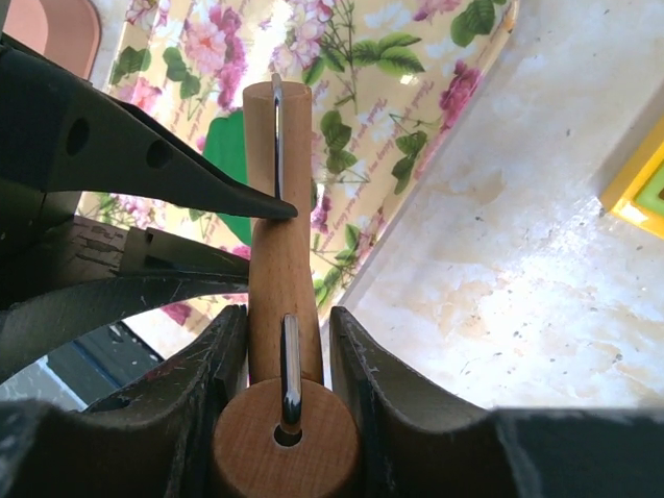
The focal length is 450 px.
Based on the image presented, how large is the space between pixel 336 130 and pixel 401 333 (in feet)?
0.449

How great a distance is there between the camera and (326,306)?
1.011ft

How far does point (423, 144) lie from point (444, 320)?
10.9 centimetres

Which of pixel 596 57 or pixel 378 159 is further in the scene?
pixel 378 159

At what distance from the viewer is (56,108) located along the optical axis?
76 millimetres

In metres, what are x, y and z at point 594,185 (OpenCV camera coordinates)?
(0.133, -0.032, 0.237)

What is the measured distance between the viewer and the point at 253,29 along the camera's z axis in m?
0.268

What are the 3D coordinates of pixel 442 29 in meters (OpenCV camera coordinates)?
(0.056, -0.112, 0.235)

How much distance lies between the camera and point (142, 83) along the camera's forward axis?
309 mm

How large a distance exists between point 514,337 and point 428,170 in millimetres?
112

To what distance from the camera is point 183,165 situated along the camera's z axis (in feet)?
0.412

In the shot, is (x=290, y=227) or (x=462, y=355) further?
(x=462, y=355)

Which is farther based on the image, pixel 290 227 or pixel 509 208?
pixel 509 208

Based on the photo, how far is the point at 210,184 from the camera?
13.8cm

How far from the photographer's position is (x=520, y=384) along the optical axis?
28.2 centimetres

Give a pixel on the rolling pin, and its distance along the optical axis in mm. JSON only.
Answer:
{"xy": [273, 259], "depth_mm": 154}

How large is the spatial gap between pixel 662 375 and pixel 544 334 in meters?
0.061

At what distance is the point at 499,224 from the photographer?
0.258m
